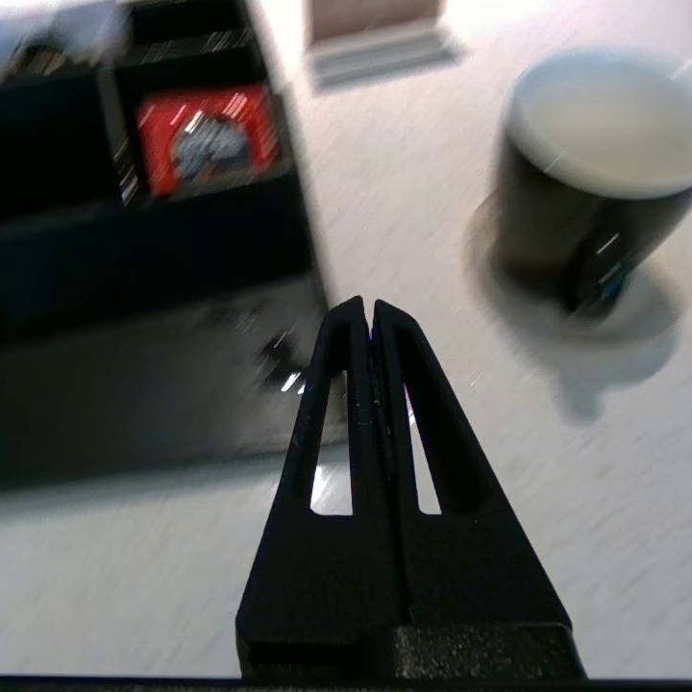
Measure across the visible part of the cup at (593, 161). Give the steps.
Real span ≈ 8.8 cm
Opposite edges: (510, 97), (676, 225)
Span in the image = √((676 − 510)² + (225 − 97)²) = 210 px
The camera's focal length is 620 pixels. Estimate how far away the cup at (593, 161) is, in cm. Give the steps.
Distance = focal length × real span / span in the image = 620 × 8.8 / 210 = 26.0 cm
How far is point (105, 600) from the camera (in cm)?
25.5
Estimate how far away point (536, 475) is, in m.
0.281
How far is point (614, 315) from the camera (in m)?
0.324
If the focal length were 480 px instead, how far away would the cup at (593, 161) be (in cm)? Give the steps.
Distance = focal length × real span / span in the image = 480 × 8.8 / 210 = 20.1 cm
